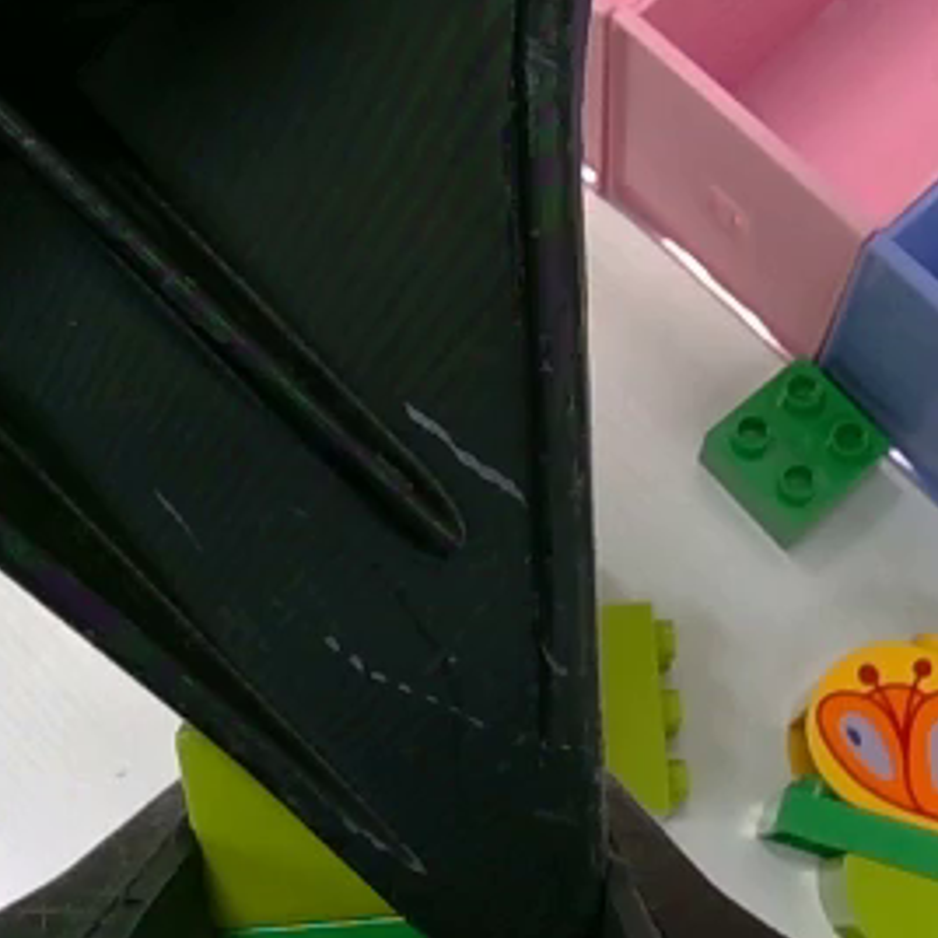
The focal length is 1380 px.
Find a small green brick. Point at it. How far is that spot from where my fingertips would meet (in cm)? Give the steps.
Where the fingertips would meet: pixel (403, 800), depth ~ 14.9 cm
Small green brick: pixel (789, 456), depth ~ 32.7 cm
Ahead = object depth - fingertip depth = 32.7 - 14.9 = 17.8 cm
Right of the fingertips ~ 8.5 cm
Down from the fingertips ~ -5.9 cm
Straight-line distance = sqrt(ahead**2 + right**2 + down**2) = sqrt(17.8**2 + 8.5**2 + (-5.9)**2) = 20.6 cm
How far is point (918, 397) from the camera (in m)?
0.31
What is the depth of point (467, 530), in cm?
10.2
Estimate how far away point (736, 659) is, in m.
0.34
